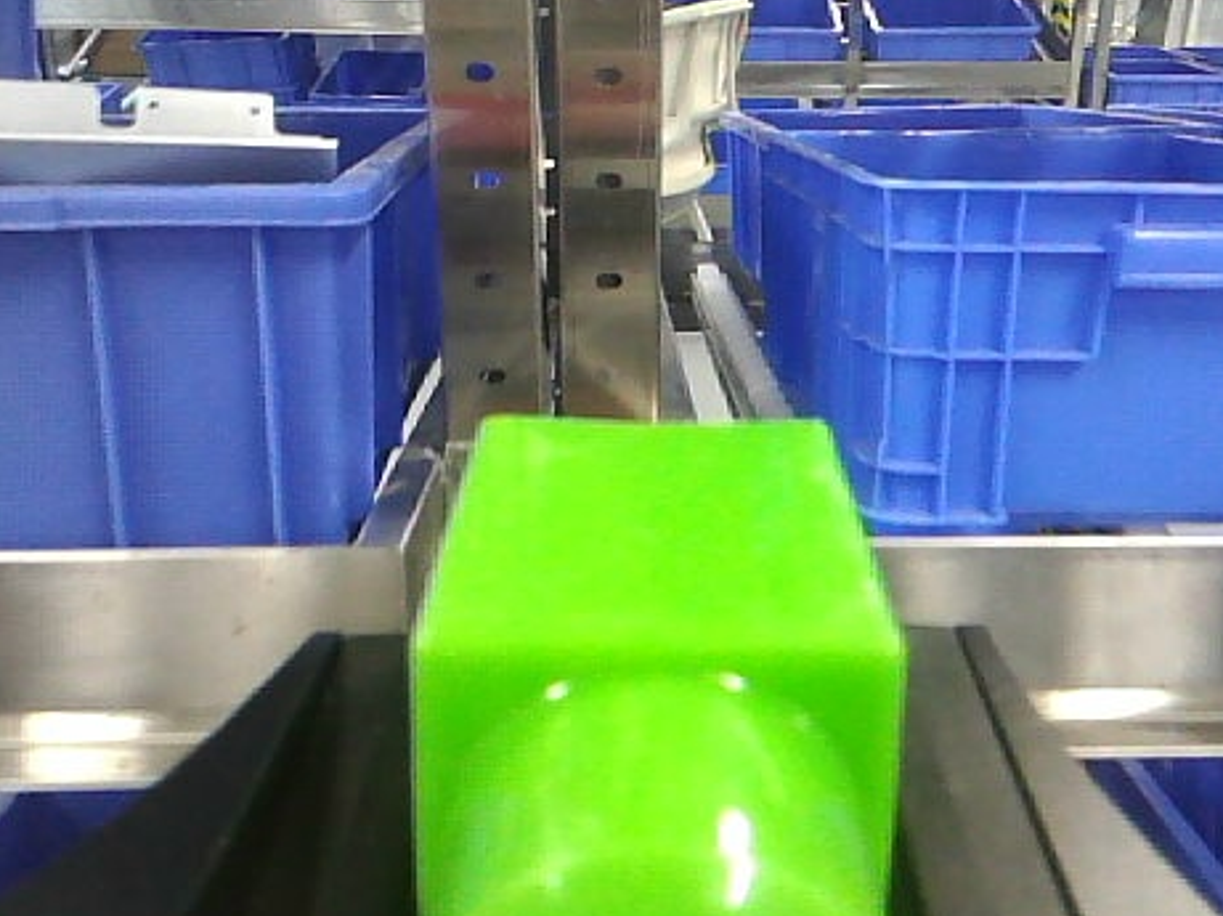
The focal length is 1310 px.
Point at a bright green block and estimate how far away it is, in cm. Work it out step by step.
Pixel: (651, 638)
Edges: (415, 728), (900, 728)
Apparent size = 900 − 415 = 485 px
Real size ≈ 3.0 cm
Depth = focal length × real size / apparent size = 1310 × 3.0 / 485 = 8.1 cm
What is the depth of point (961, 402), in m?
0.575
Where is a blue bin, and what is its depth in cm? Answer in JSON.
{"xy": [1131, 309], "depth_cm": 56.5}
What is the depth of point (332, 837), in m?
0.091
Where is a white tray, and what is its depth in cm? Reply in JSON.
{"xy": [126, 134], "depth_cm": 63.1}
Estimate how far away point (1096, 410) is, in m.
0.577
